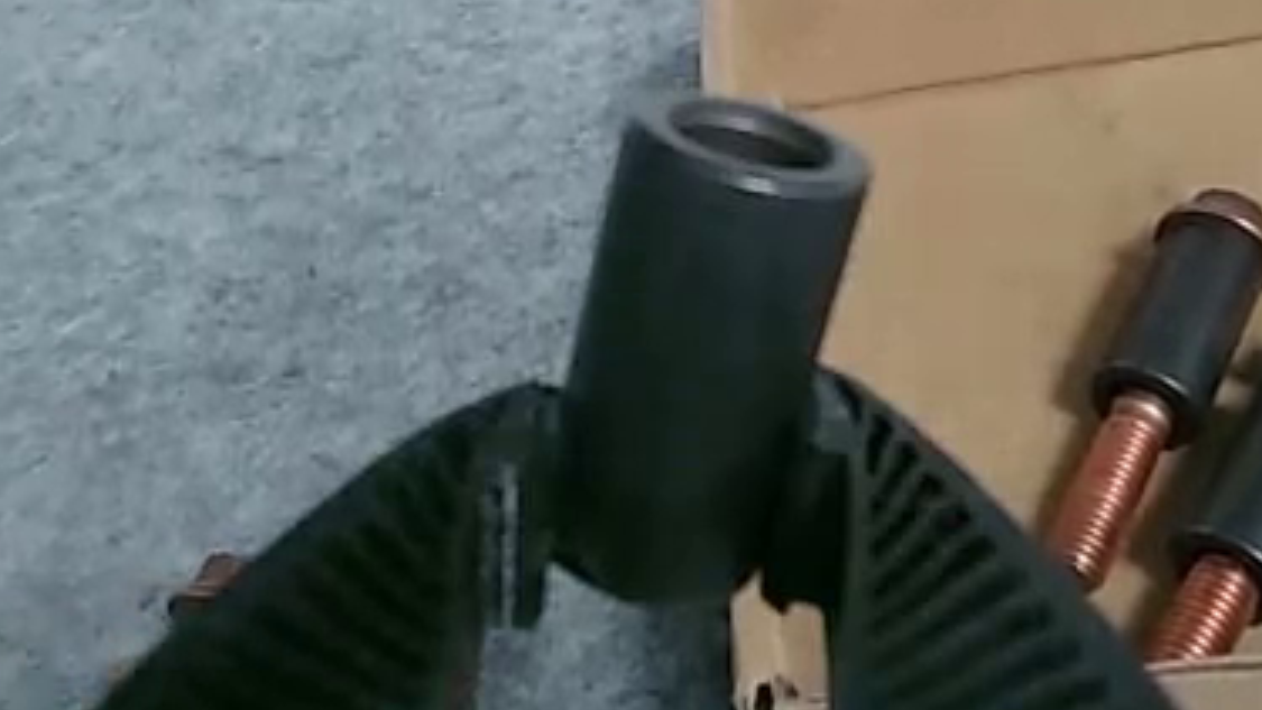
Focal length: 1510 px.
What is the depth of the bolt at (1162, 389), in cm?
22.5
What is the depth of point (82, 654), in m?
0.24
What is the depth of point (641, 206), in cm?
11.5
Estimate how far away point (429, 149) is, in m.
0.33
